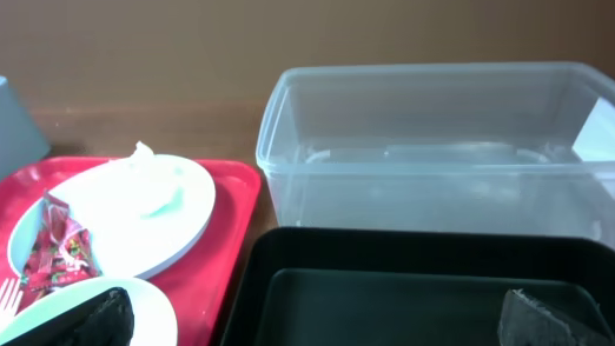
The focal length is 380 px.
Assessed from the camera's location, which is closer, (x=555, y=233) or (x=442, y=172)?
(x=442, y=172)

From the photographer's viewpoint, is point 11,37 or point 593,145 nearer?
point 593,145

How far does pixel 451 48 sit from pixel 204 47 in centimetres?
36.2

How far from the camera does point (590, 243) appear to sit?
275 millimetres

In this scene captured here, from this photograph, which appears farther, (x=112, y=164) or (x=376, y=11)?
(x=376, y=11)

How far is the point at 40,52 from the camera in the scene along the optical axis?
1.869ft

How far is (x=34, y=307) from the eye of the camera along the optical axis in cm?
25.3

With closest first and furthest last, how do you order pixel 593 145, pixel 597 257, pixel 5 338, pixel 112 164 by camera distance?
pixel 5 338
pixel 597 257
pixel 593 145
pixel 112 164

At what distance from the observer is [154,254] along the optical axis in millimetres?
340

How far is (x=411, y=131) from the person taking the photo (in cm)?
45.0

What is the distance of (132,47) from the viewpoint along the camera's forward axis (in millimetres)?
562

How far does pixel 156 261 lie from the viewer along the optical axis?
33.2 centimetres

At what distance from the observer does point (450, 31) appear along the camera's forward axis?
535mm

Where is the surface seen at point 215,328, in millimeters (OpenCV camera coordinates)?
(-66, 112, 276)

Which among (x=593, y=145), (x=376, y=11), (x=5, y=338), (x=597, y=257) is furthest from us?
(x=376, y=11)

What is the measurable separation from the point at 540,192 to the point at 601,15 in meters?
0.417

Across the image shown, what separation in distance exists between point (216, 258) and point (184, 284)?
34mm

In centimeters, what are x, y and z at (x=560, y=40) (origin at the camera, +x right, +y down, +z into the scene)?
(36.6, -19.2, 53.7)

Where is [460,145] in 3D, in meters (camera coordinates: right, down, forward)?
(0.181, -0.033, 0.449)

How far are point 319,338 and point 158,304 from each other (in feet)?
0.371

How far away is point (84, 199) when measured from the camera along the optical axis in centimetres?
41.0

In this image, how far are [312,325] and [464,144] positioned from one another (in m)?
0.287

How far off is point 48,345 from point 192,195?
1.107 feet
